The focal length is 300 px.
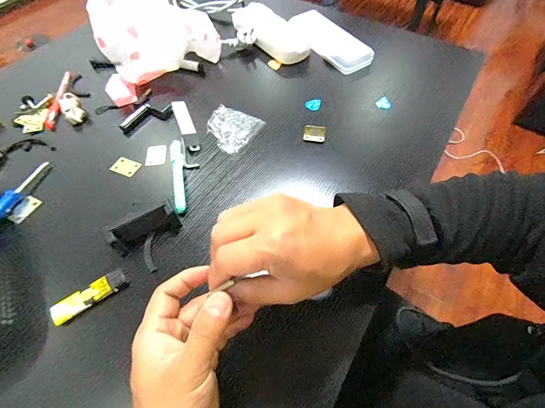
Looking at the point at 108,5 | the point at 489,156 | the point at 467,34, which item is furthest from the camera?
the point at 467,34

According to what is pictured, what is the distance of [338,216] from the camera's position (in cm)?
25.2

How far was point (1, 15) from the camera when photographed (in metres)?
1.902

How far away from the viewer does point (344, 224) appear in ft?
0.803

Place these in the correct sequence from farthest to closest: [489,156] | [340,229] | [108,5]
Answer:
[489,156], [108,5], [340,229]

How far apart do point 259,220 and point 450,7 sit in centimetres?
225.7

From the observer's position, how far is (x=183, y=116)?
50.3 centimetres

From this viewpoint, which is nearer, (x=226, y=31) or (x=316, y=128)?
(x=316, y=128)

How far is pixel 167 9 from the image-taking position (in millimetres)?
499

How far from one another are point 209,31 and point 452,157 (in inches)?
44.86

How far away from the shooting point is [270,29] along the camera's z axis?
1.954 feet

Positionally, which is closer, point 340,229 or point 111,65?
point 340,229

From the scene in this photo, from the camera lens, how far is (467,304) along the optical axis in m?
0.958

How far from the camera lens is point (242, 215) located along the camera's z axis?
0.771ft

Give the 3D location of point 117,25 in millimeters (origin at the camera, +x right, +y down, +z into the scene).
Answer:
(-278, -320, 559)

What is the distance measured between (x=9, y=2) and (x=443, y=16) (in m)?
2.701

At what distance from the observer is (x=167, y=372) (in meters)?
0.209

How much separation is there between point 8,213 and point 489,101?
5.400ft

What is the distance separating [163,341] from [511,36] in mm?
2193

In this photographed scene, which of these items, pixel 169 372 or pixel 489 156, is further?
pixel 489 156

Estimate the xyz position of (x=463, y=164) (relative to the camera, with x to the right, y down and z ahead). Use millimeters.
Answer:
(819, -169, 1257)

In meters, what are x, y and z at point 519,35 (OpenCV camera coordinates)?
(1.382, -0.939, 1.615)

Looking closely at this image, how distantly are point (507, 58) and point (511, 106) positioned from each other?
58.7cm
